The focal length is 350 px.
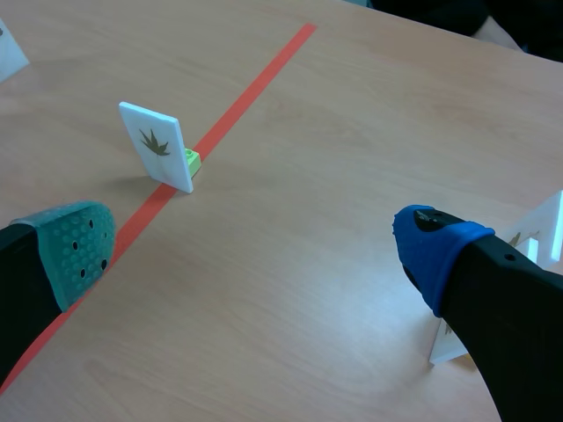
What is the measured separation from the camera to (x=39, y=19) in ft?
1.704

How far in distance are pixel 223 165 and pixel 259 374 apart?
218 mm

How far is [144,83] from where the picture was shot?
452mm

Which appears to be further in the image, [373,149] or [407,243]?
[373,149]

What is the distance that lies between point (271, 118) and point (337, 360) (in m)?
0.285

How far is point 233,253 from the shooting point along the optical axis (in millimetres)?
328

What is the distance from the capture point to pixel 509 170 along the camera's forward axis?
1.299 ft

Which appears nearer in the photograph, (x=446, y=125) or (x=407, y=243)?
(x=407, y=243)

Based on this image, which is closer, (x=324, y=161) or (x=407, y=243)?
(x=407, y=243)

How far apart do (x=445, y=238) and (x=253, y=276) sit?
24.5 centimetres

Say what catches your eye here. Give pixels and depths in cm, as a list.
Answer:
- card (157,145): 31.2 cm

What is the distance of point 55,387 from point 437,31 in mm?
652

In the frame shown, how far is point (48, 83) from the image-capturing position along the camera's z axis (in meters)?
0.444

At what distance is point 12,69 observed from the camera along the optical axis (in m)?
0.446

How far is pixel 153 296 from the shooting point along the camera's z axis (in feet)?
0.991

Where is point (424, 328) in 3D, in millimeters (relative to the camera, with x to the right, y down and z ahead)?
(119, 103, 297)

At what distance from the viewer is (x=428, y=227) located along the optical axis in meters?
0.096

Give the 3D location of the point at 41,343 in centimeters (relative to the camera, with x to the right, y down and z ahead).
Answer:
(-20.0, 10.9, 27.6)
